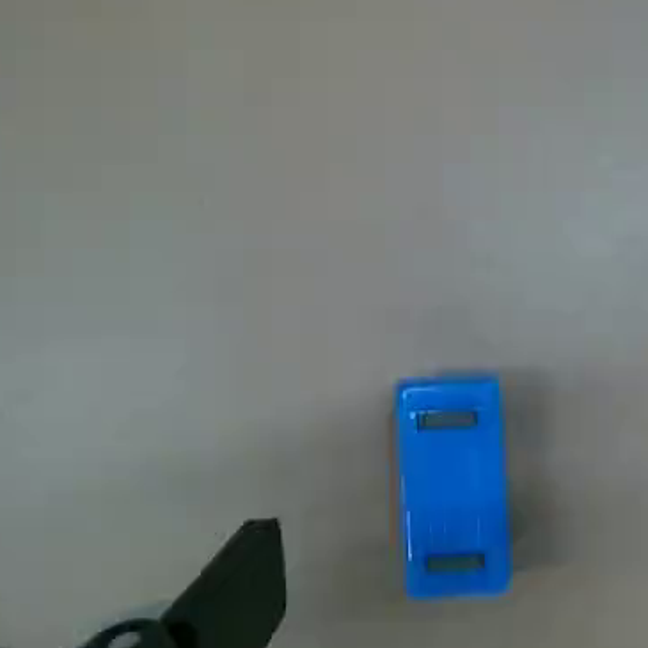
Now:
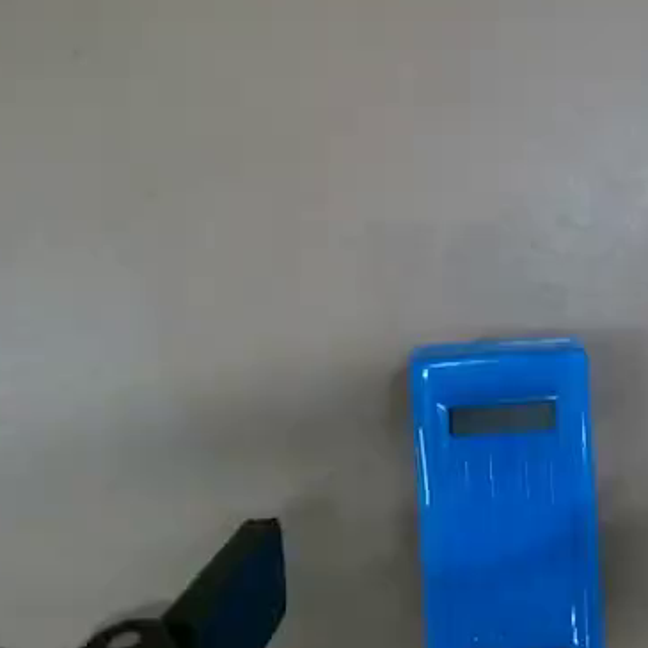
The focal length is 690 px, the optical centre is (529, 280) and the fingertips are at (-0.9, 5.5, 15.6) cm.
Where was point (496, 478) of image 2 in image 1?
[448, 461]
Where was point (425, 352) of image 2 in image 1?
[403, 382]
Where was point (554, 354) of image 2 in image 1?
[481, 382]
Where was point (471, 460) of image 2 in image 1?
[432, 447]
